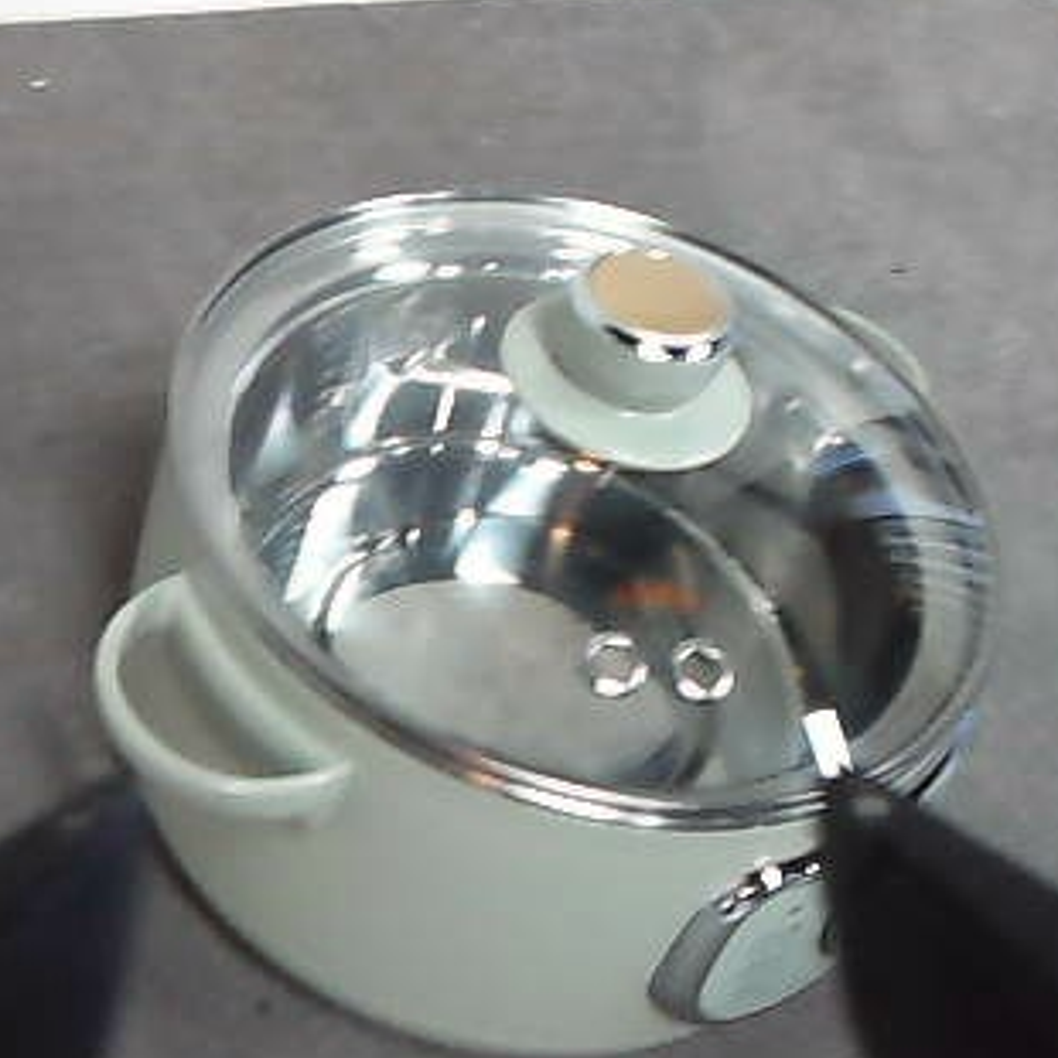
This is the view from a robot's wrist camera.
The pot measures 22.3 centimetres across.
